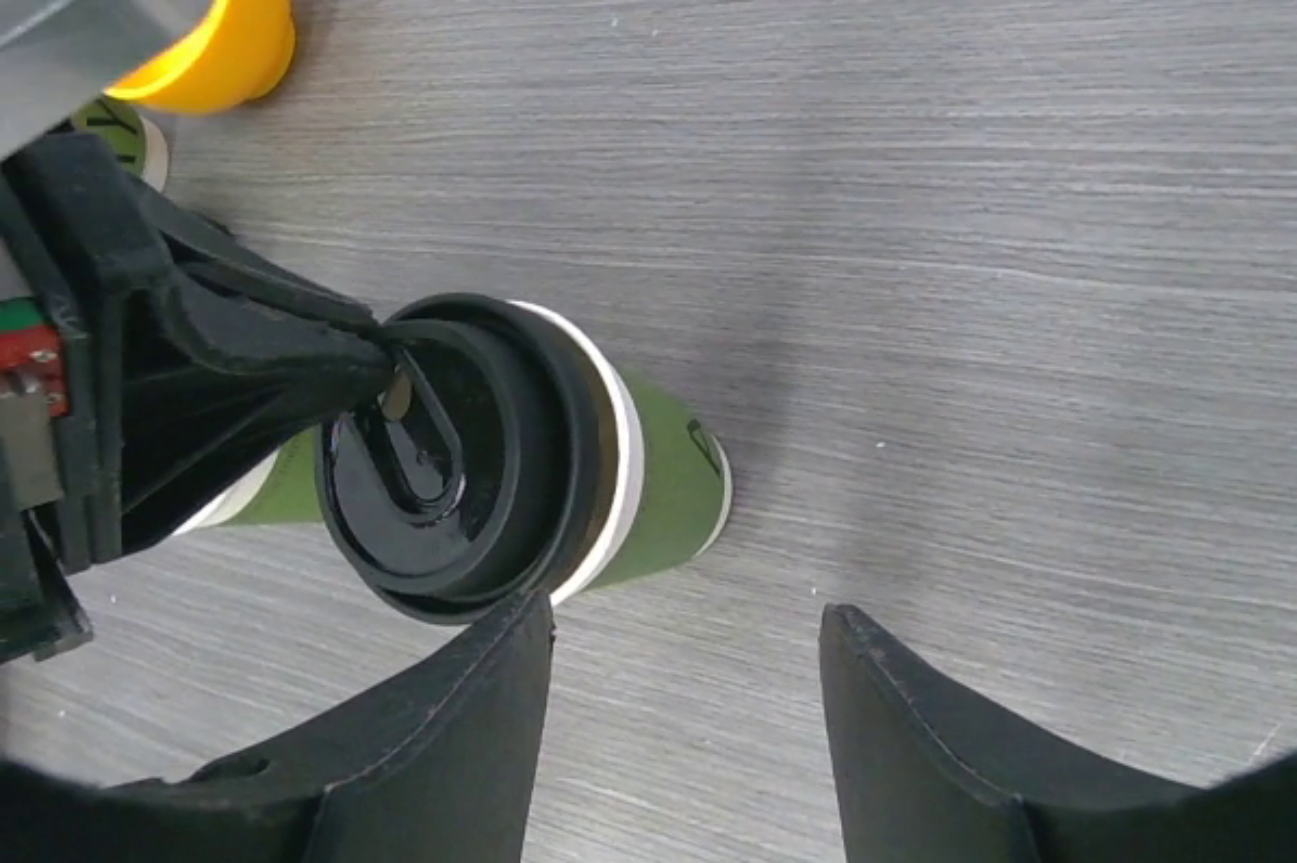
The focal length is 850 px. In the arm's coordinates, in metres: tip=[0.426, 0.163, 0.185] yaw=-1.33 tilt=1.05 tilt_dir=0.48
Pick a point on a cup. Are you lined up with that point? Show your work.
Cup: pixel (532, 467)
Going straight down, the gripper lands at: (863, 625)
Error right in the image ~ -0.054 m
Error up in the image ~ 0.037 m
Image right, in the arm's axes = (cos(yaw), sin(yaw)) = (cos(-1.33), sin(-1.33)) = (0.238, -0.971)
Image up, in the arm's axes = (-sin(yaw), cos(yaw)) = (0.971, 0.238)
Move = error right * image right + error up * image up = -0.054 * (0.238, -0.971) + 0.037 * (0.971, 0.238) = (0.023, 0.061) m
Target = tip + move = (0.426, 0.163) + (0.023, 0.061) = (0.449, 0.224) m
Distance to move = sqrt(0.023**2 + 0.061**2) = 0.065 m
Lined up (within 0.02 m)? 0.065 >= 0.02, so no
